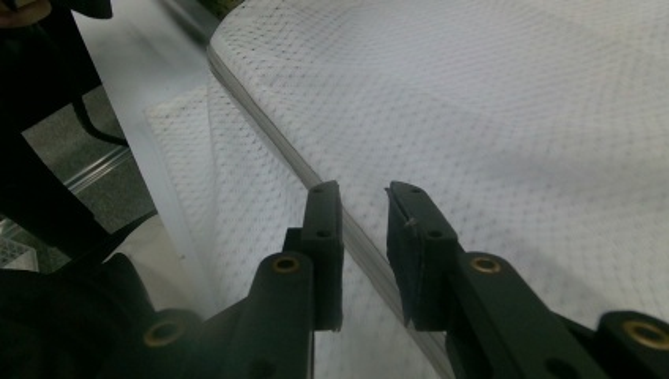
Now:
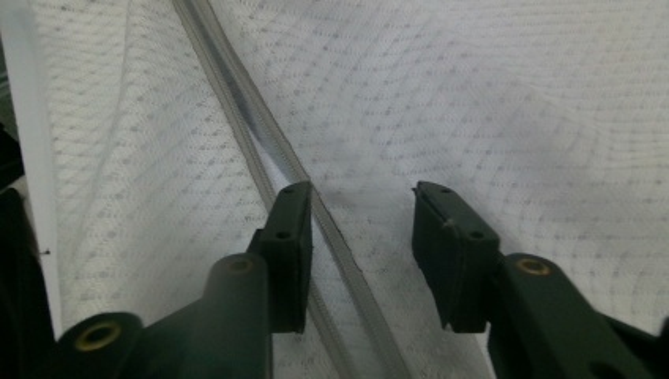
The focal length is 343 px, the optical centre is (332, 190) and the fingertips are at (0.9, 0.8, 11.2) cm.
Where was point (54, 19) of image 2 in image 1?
[162, 124]
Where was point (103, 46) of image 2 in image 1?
[194, 134]
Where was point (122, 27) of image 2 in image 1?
[204, 120]
